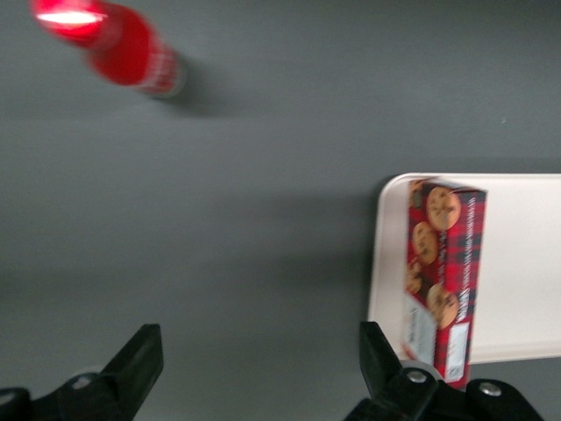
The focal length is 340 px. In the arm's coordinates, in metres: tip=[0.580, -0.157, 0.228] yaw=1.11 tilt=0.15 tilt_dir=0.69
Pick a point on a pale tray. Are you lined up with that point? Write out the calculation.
Pale tray: pixel (527, 263)
Going straight down, the gripper lands at: (242, 217)
Gap right in the picture ~ 0.371 m
Gap up in the picture ~ -0.079 m
Picture right, in the arm's axes = (cos(yaw), sin(yaw)) = (cos(1.11), sin(1.11)) = (0.445, 0.896)
Picture up, in the arm's axes = (-sin(yaw), cos(yaw)) = (-0.896, 0.445)
Move = gap right * picture right + gap up * picture up = 0.371 * (0.445, 0.896) + (-0.079) * (-0.896, 0.445) = (0.236, 0.297) m
Target = tip + move = (0.580, -0.157) + (0.236, 0.297) = (0.816, 0.140) m
Length of the move = sqrt(0.236**2 + 0.297**2) = 0.379 m
Lined up (within 0.02 m)? 0.379 >= 0.02, so no
